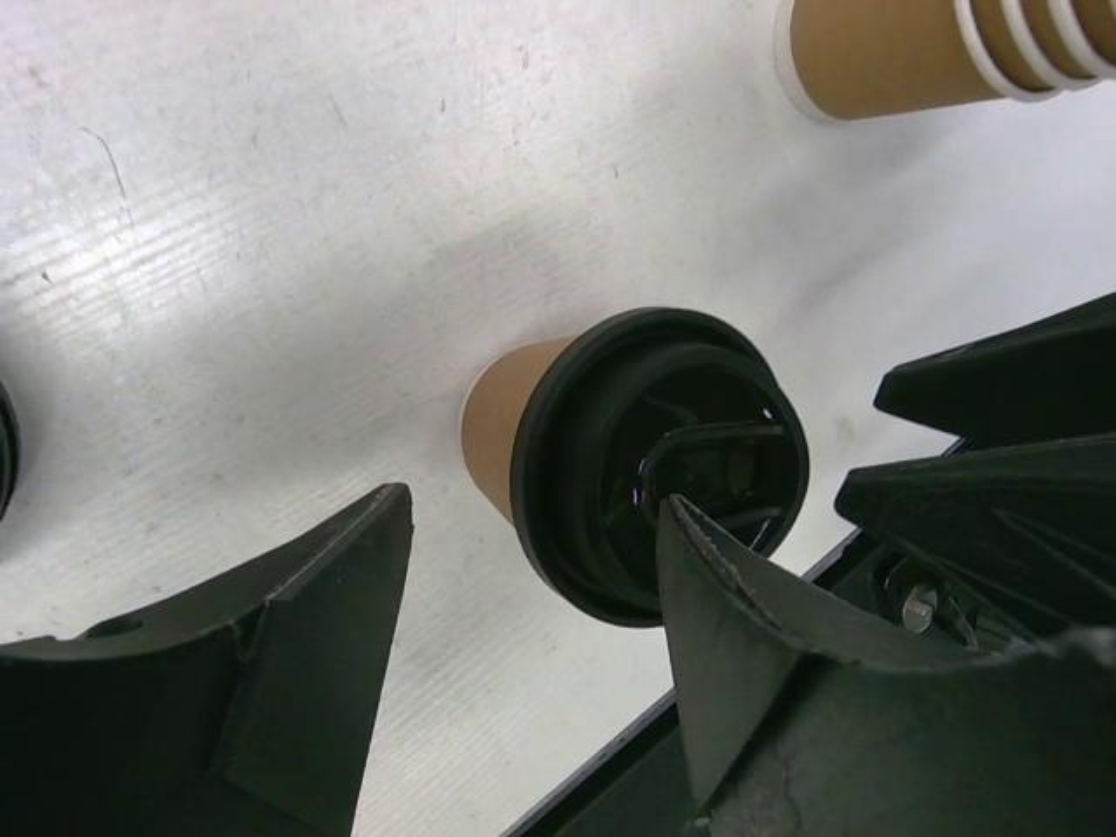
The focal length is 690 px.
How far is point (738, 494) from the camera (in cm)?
17.6
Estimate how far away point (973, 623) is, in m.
0.41
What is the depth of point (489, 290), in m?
0.25
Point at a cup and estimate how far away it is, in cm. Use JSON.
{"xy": [656, 405], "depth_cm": 16.4}
